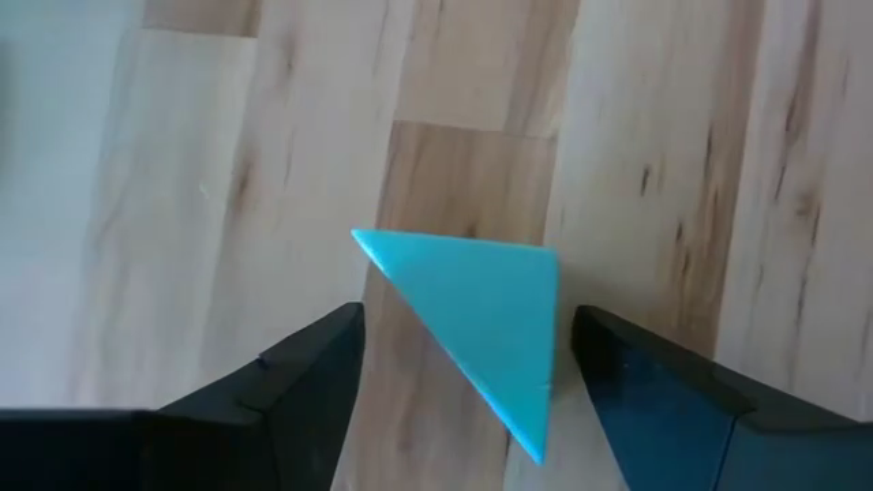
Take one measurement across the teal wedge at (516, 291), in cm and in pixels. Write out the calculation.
True size ≈ 2.6 cm
Edge pixels: (444, 350), (556, 260)
Apparent size = √((556 - 444)² + (350 - 260)²) = 144 px
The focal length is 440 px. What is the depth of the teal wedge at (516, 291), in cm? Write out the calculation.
Depth = focal length · true size / apparent size = 440 · 2.6 / 144 = 7.9 cm
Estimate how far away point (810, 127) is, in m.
0.102
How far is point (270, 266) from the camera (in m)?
0.119
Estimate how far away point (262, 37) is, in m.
0.122
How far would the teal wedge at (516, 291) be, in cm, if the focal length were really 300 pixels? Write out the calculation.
Depth = focal length · true size / apparent size = 300 · 2.6 / 144 = 5.4 cm
